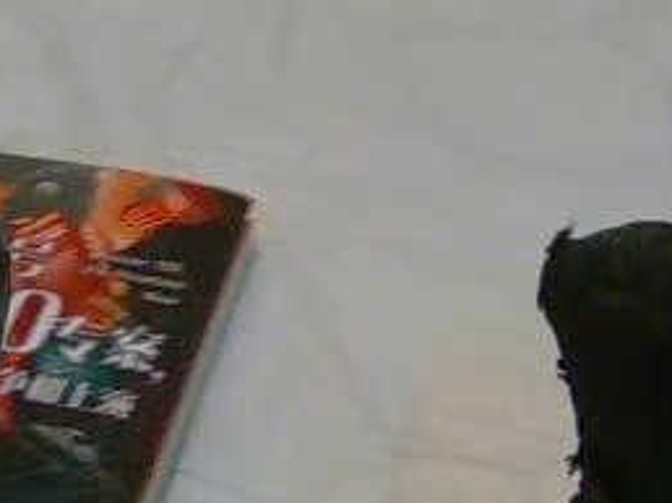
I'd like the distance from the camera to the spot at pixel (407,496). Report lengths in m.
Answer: It's roughly 0.285 metres from the lens.
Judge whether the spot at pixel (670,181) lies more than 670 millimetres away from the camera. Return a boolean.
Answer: false
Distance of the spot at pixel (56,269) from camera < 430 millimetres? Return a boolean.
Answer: true
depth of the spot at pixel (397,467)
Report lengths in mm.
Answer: Maybe 291 millimetres.
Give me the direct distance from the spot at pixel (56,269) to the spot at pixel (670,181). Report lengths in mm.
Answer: roughly 219 millimetres
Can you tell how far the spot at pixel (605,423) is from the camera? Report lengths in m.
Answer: That's 0.096 metres.
